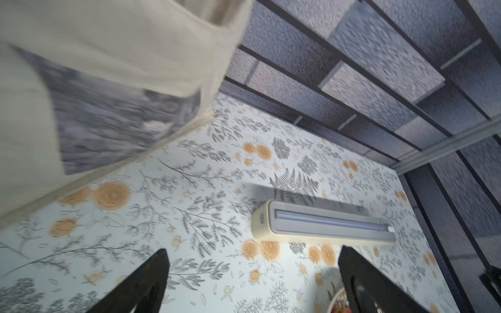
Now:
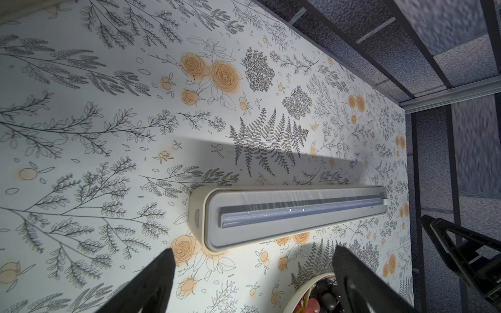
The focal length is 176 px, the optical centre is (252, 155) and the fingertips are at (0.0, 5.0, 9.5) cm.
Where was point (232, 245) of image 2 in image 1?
[283, 231]
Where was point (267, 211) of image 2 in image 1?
[301, 215]
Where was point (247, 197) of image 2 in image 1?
[288, 206]
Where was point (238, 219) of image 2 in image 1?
[285, 216]
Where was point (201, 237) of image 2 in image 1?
[267, 224]
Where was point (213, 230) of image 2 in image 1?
[273, 220]
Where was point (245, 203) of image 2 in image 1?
[287, 209]
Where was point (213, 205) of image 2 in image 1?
[271, 207]
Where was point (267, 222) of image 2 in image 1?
[302, 222]
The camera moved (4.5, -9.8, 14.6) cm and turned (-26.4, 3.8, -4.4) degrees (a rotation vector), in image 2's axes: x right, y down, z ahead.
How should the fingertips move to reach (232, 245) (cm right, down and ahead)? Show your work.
Match in image 1: (283, 231)
Lens distortion: small
Corrected for the turn = (283, 231) rotated by (26.4, -3.8, 4.4) degrees = (266, 147)
Disparity in y = 147 − 245 = -98 px
Pixels from centre = 147 − 155 = -8 px
Depth = (focal length × move down − pixels from centre × move ahead) ÷ disparity = (176 × (-9.8) − (-8) × 14.6) ÷ (-98) = (-1724.8 − (-116.8)) ÷ (-98) = -1608 ÷ (-98) = 16.4 cm
Right of the camera ≈ -1.9 cm
Down from the camera ≈ 7.8 cm
Offset = (right, down, depth) − fingertips = (-1.9, 7.8, 16.4) − (0.0, 5.0, 9.5) = (-1.9, 2.8, 6.9) cm
Is that point where the fingertips would close? no
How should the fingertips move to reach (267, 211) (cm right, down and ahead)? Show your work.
Match in image 1: (301, 215)
Lens distortion: small
Corrected for the turn = (301, 215) rotated by (26.4, -3.8, 4.4) degrees = (285, 134)
Disparity in y = 134 − 211 = -77 px
Pixels from centre = 134 − 155 = -21 px
Depth = (focal length × move down − pixels from centre × move ahead) ÷ disparity = (176 × (-9.8) − (-21) × 14.6) ÷ (-77) = (-1724.8 − (-306.6)) ÷ (-77) = -1418.2 ÷ (-77) = 18.4 cm
Right of the camera ≈ 1.5 cm
Down from the camera ≈ 5.5 cm
Offset = (right, down, depth) − fingertips = (1.5, 5.5, 18.4) − (0.0, 5.0, 9.5) = (1.5, 0.5, 8.9) cm
Is that point where the fingertips would close? no
